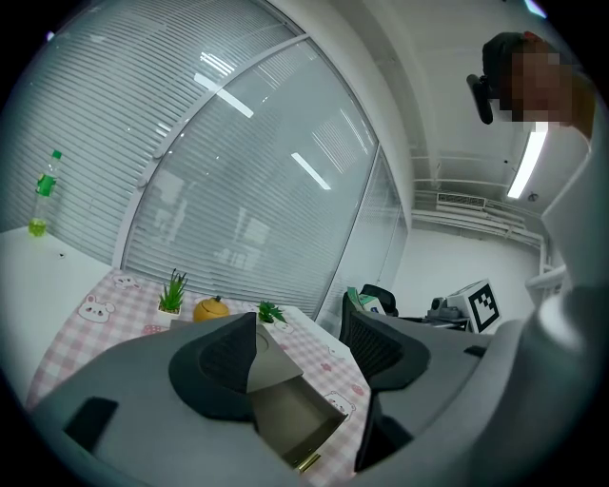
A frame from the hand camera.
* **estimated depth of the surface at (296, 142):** 0.60m
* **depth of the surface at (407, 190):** 2.05m
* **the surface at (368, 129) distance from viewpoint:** 1.02m
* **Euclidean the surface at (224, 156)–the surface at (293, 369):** 0.66m
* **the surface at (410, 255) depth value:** 2.52m
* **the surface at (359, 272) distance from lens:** 1.31m
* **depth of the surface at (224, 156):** 0.42m
